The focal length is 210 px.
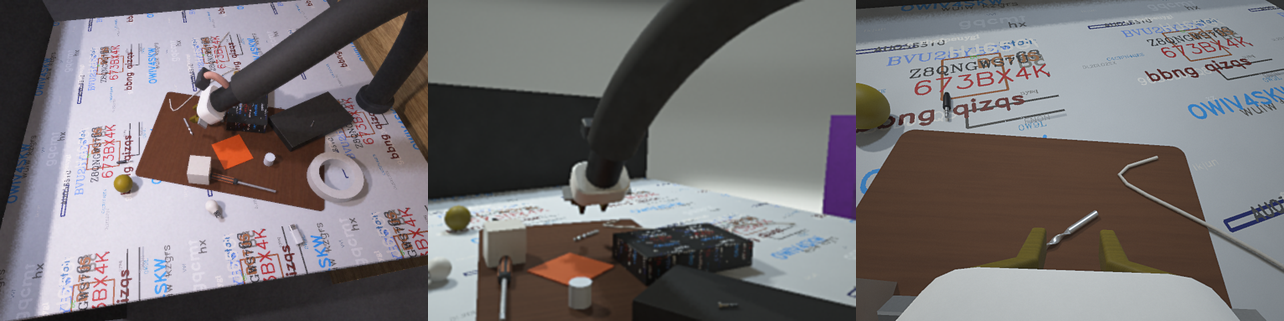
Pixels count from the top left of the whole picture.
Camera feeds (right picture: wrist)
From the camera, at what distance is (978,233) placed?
6.00 inches

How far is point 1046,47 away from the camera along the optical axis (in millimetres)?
290

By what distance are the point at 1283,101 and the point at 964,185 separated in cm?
35.9

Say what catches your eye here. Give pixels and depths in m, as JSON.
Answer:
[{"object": "ball", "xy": [870, 107], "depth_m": 0.180}, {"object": "plug", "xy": [946, 103], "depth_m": 0.213}]

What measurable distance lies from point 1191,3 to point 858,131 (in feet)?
1.756

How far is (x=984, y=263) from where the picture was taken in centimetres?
14.2

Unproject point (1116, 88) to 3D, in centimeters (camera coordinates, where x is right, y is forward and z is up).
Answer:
(5.5, 25.1, 8.5)

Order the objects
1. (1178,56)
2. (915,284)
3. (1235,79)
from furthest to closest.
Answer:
(1178,56) > (1235,79) > (915,284)

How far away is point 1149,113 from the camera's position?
23.1 centimetres

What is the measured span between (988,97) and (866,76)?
0.470 ft

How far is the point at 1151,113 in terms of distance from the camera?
0.759 feet

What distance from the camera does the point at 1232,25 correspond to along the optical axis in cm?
35.3

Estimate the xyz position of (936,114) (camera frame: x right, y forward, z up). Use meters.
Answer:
(-0.135, 0.215, 0.047)

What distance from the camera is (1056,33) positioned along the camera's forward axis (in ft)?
1.022

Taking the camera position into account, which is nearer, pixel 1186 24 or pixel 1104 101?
pixel 1104 101

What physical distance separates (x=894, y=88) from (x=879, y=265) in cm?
18.7

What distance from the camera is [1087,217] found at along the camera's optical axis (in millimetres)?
158

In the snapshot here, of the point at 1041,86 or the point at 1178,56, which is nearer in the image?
the point at 1041,86
